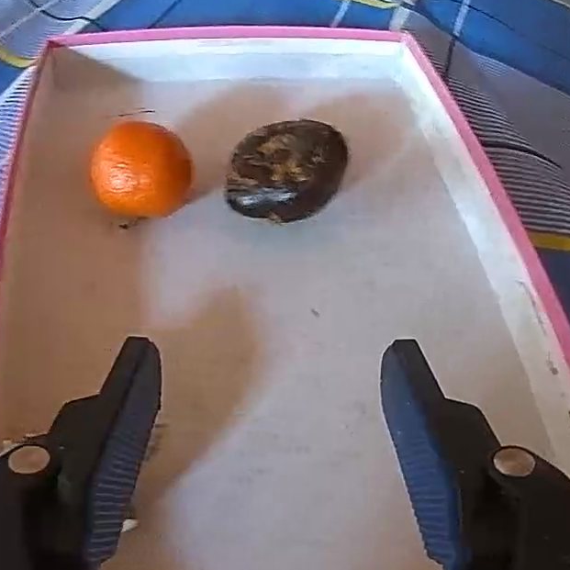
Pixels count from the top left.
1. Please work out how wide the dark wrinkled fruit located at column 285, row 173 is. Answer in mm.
The physical width of the dark wrinkled fruit located at column 285, row 173 comes out to 43 mm.
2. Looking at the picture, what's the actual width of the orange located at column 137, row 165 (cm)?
The breadth of the orange located at column 137, row 165 is about 3.8 cm.
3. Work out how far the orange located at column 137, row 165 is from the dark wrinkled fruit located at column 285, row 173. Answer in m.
The dark wrinkled fruit located at column 285, row 173 lies at a distance from the orange located at column 137, row 165 of about 0.054 m.
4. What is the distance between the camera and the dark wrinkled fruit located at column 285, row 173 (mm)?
The range from the camera to the dark wrinkled fruit located at column 285, row 173 is 207 mm.
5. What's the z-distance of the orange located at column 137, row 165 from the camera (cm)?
Seen from the camera, the orange located at column 137, row 165 lies at a depth of 19.7 cm.
